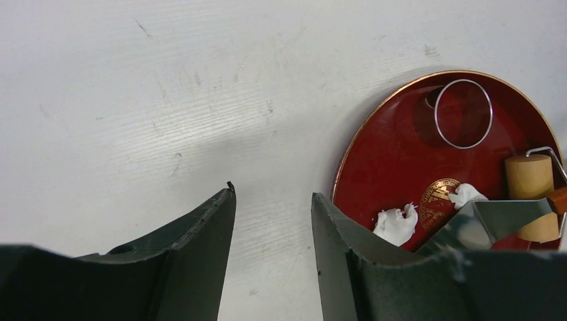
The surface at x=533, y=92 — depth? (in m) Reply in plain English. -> The surface at x=533, y=92 is at a depth of 0.358 m.
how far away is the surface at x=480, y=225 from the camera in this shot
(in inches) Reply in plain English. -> The surface at x=480, y=225 appears at a camera distance of 12.5 in.
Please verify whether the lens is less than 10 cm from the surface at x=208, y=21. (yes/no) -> no
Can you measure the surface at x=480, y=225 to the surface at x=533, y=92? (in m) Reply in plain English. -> The actual distance between the surface at x=480, y=225 and the surface at x=533, y=92 is close to 0.189 m.
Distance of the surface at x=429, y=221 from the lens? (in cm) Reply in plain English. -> Along the camera's viewing axis, the surface at x=429, y=221 is 32.9 cm out.
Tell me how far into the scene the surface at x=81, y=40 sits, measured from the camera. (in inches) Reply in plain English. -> The surface at x=81, y=40 sits 9.6 in from the camera.
